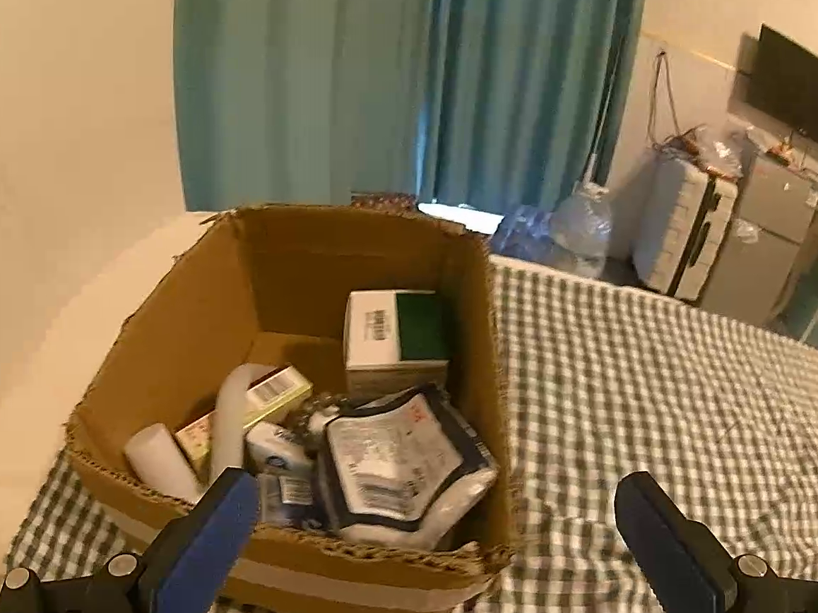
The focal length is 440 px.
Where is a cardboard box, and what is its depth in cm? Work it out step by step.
Location: (395, 348)
Edges: (345, 346), (446, 340)
Apparent size = √((446 − 345)² + (346 − 340)²) = 101 px
Physical size ≈ 7.6 cm
Distance from the camera = focal length × physical size ÷ apparent size = 440 × 7.6 ÷ 101 = 33.1 cm
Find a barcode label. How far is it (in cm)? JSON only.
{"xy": [376, 320], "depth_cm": 33.9}
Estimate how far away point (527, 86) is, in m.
1.695
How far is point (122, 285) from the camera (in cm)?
44.7
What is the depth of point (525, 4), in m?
1.453
